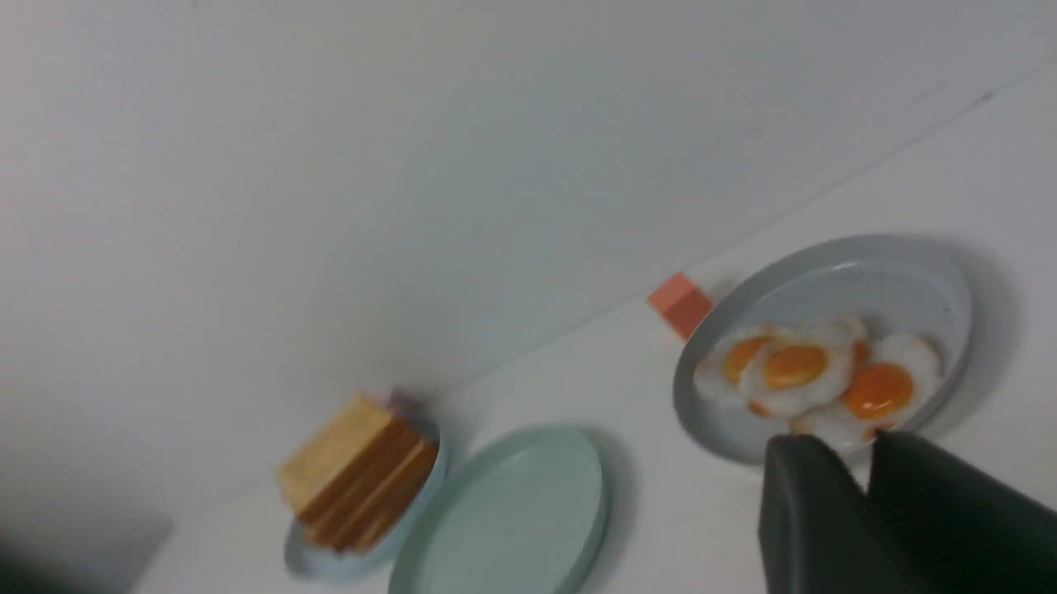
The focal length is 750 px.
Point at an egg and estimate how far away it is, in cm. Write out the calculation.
Location: (797, 366)
Edges: (742, 393), (867, 342)
Span in the image = √((867 - 742)² + (393 - 342)²) = 135 px
Real span ≈ 7.9 cm
Depth = focal length · real span / span in the image = 750 · 7.9 / 135 = 43.9 cm
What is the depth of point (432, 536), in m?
0.573
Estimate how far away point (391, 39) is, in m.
0.550
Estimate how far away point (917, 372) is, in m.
0.405
